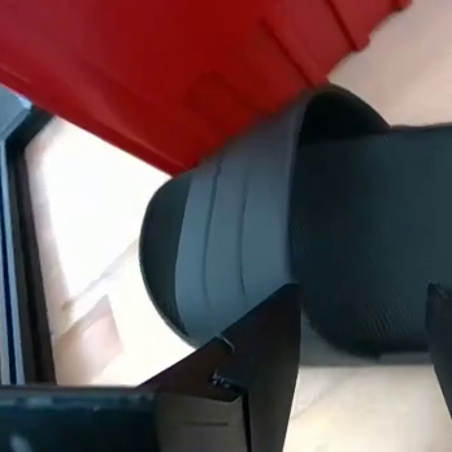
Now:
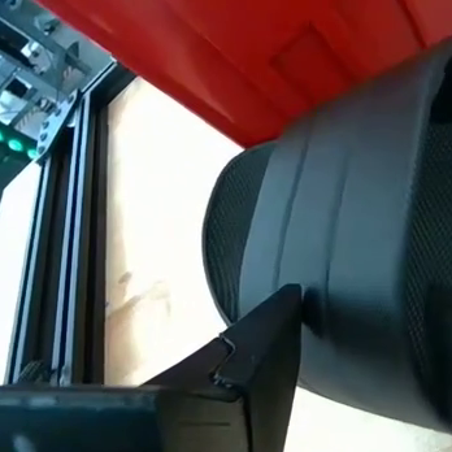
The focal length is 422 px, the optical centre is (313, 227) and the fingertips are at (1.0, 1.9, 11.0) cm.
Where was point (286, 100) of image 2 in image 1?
[201, 131]
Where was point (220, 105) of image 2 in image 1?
[141, 139]
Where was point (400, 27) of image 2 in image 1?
[284, 68]
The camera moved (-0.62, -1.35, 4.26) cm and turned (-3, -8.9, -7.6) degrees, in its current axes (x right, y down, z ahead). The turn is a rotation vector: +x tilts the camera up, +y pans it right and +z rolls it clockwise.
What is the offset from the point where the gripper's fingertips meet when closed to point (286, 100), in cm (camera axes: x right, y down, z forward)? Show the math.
Match in image 1: (201, 131)
Lens distortion: small
Corrected for the turn = (201, 131) rotated by (3, 8.9, 7.6) degrees = (282, 101)
Parallax in x = 282 − 286 = -4 px, too small to triangulate
Depth by eye ≈ 17.8 cm
Right of the camera = (x − centre x) × depth ÷ focal length = (286 − 313) × 17.8 ÷ 422 = -1.1 cm
Down from the camera = (y − centre y) × depth ÷ focal length = (100 − 227) × 17.8 ÷ 422 = -5.4 cm
From the fingertips = (right, down, depth) − fingertips = (-1.1, -5.4, 17.8) − (1.0, 1.9, 11.0) = (-2.1, -7.3, 6.8) cm
If I closed now, would that point be between the fingertips? no
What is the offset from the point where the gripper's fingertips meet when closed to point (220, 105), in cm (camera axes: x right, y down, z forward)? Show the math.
Match in image 1: (141, 139)
Lens distortion: small
Corrected for the turn = (141, 139) rotated by (3, 8.9, 7.6) degrees = (225, 103)
Parallax in x = 225 − 220 = 5 px, too small to triangulate
Depth by eye ≈ 17.4 cm
Right of the camera = (x − centre x) × depth ÷ focal length = (220 − 313) × 17.4 ÷ 422 = -3.8 cm
Down from the camera = (y − centre y) × depth ÷ focal length = (105 − 227) × 17.4 ÷ 422 = -5.0 cm
From the fingertips = (right, down, depth) − fingertips = (-3.8, -5.0, 17.4) − (1.0, 1.9, 11.0) = (-4.8, -6.9, 6.4) cm
If I closed now, would that point be between the fingertips? no
